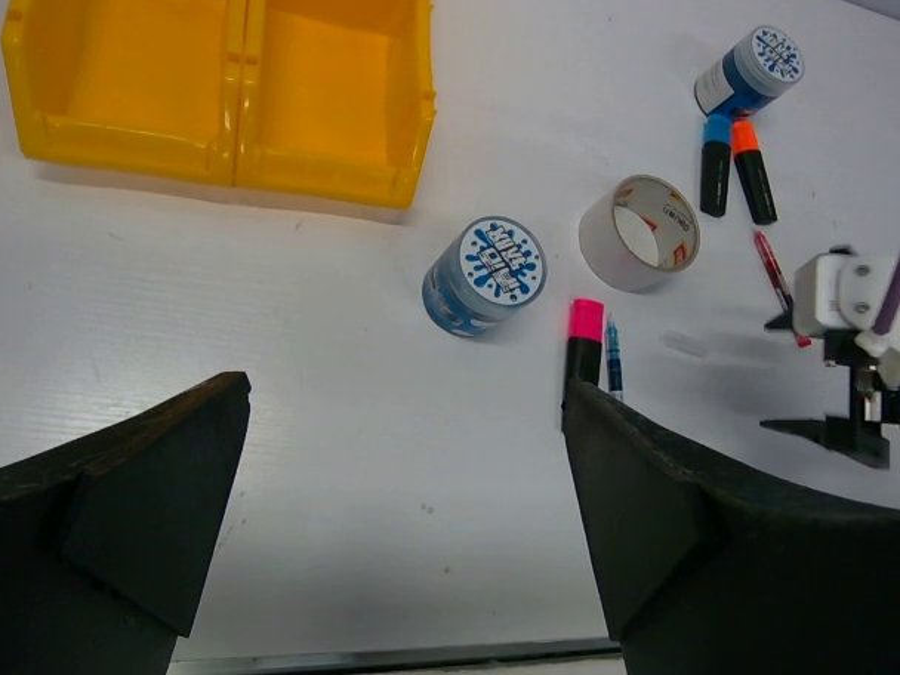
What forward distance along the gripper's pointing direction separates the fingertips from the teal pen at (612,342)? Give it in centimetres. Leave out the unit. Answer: 20.1
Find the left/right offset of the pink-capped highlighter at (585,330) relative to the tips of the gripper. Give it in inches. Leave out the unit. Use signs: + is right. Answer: 4.9
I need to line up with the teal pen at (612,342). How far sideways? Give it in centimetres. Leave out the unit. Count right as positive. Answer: 15.1
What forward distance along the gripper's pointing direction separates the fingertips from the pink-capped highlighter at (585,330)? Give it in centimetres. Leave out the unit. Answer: 19.6
